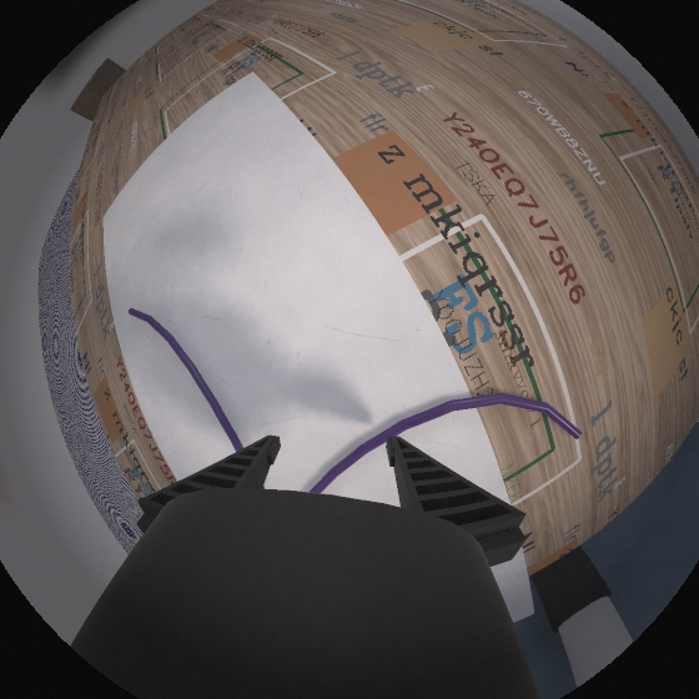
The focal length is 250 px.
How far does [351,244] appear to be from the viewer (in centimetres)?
12.4

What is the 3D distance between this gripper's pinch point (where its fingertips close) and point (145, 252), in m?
0.210

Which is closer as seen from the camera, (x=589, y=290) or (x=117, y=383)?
(x=589, y=290)

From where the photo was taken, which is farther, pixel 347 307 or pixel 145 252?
pixel 145 252

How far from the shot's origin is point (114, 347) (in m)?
0.172

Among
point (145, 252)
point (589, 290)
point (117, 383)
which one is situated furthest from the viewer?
point (117, 383)

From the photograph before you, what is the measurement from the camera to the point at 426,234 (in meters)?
0.117

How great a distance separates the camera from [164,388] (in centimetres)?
15.8

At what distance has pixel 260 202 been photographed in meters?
0.132

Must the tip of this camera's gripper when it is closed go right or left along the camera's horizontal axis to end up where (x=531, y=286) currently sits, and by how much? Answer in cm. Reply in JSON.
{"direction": "right", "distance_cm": 10.5}

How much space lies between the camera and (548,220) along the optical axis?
0.334ft

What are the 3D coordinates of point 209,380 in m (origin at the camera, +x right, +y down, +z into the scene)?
(-0.091, 0.020, 0.147)

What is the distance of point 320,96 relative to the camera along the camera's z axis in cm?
11.9

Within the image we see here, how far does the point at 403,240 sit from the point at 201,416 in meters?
0.169

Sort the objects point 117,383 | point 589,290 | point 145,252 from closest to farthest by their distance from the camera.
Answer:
point 589,290
point 145,252
point 117,383

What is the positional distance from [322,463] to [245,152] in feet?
0.701

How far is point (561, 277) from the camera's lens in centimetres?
10.4

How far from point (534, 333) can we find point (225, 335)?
17.7cm

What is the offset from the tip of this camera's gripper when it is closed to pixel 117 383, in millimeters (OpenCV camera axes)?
(-219, -10, 61)

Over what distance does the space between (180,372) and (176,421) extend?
4.1 centimetres

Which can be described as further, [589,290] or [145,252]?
[145,252]

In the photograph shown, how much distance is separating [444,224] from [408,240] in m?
0.022

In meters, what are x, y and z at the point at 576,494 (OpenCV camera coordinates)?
(0.161, 0.104, 0.107)

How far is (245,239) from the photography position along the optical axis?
0.135 metres

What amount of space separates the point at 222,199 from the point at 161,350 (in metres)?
0.118

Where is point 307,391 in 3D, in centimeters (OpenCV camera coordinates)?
(-2.3, 2.3, 13.5)
